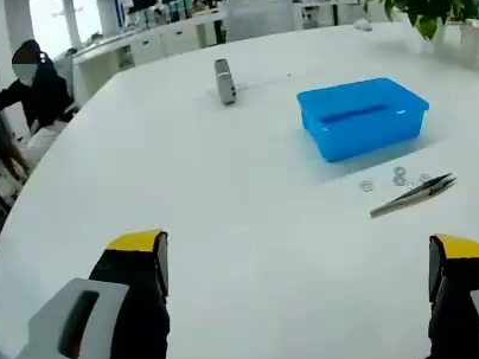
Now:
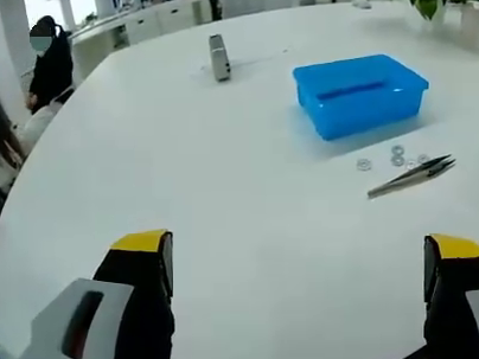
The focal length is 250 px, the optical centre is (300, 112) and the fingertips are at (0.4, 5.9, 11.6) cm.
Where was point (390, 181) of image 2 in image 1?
[392, 201]
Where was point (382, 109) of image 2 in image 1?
[384, 131]
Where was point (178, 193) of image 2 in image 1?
[183, 210]
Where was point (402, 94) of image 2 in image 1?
[404, 116]
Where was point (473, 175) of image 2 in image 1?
[475, 193]
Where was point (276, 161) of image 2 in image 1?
[281, 183]
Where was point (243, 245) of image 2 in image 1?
[247, 262]
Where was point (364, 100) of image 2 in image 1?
[367, 122]
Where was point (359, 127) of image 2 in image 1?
[362, 149]
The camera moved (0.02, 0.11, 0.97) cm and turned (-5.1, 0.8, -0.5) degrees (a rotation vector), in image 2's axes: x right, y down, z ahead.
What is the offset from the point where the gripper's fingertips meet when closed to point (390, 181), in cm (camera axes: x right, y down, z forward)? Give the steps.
Match in image 1: (392, 201)
Lens distortion: too large to triangulate
Depth ~ 25.2 cm
Right of the camera ~ 9.8 cm
Down from the camera ~ 7.6 cm
From the fingertips = (right, down, depth) - fingertips = (9.8, 7.6, 25.2) - (0.4, 5.9, 11.6) = (9.4, 1.7, 13.6) cm
Is that point where the fingertips would close? no
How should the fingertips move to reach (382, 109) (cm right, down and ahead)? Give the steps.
Match in image 1: (384, 131)
Lens distortion: small
Corrected for the turn = (384, 131) rotated by (5.1, -0.8, 0.5) degrees = (380, 109)
Parallax in x = 380 - 382 = -2 px, too small to triangulate
Depth ~ 31.4 cm
Right of the camera ~ 10.7 cm
Down from the camera ~ -0.3 cm
From the fingertips = (right, down, depth) - fingertips = (10.7, -0.3, 31.4) - (0.4, 5.9, 11.6) = (10.3, -6.2, 19.8) cm
Is that point where the fingertips would close? no
